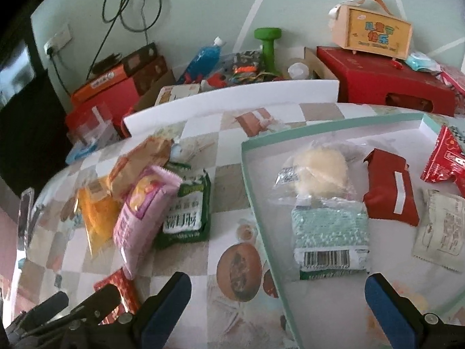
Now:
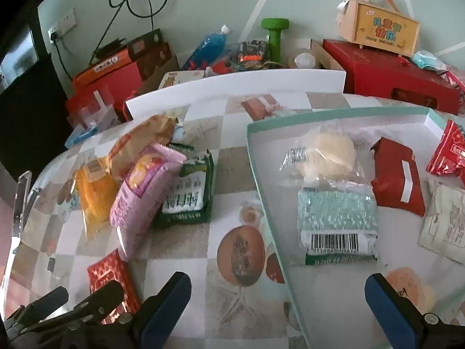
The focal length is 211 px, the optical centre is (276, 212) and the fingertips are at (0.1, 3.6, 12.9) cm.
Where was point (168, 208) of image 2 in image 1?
[168, 228]
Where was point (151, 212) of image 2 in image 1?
[152, 232]
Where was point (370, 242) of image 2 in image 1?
[361, 258]
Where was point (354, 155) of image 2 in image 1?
[345, 171]
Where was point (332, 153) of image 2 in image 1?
[323, 171]
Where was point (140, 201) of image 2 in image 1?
[141, 223]
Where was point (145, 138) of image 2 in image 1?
[143, 159]
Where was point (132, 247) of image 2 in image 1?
[136, 266]
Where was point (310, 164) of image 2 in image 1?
[302, 183]
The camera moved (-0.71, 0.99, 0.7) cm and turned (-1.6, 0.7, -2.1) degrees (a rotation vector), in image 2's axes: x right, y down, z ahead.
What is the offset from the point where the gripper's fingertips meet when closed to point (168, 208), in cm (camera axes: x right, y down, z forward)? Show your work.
Match in image 1: (168, 228)
Lens distortion: too large to triangulate
Depth ≈ 16.7 cm
Right of the camera ≈ -9.4 cm
Down from the camera ≈ -0.3 cm
From the fingertips = (right, down, depth) - fingertips = (-9.4, -0.3, 16.7) - (0.1, 3.6, 12.9) = (-9.5, -3.9, 3.8) cm
Between the fingers? no
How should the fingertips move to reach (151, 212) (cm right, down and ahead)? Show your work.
Match in image 1: (152, 232)
Lens distortion: too large to triangulate
Depth ≈ 15.9 cm
Right of the camera ≈ -10.8 cm
Down from the camera ≈ 0.0 cm
From the fingertips = (right, down, depth) - fingertips = (-10.8, 0.0, 15.9) - (0.1, 3.6, 12.9) = (-10.9, -3.6, 3.0) cm
Between the fingers? no
